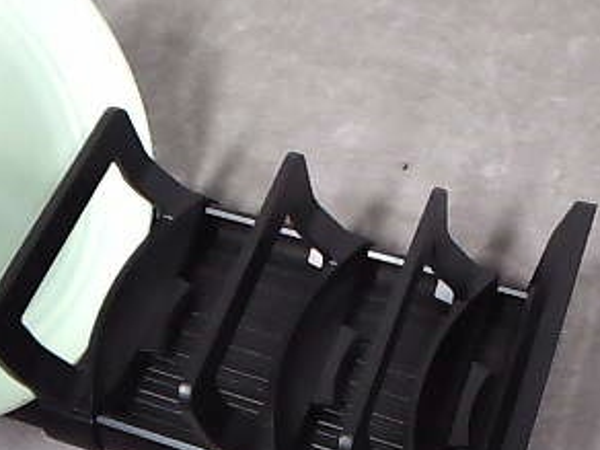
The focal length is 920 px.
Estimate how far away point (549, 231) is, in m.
0.405
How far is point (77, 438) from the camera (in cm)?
36.6
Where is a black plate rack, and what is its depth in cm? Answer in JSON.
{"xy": [346, 354], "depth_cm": 36.4}
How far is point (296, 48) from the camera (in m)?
0.469
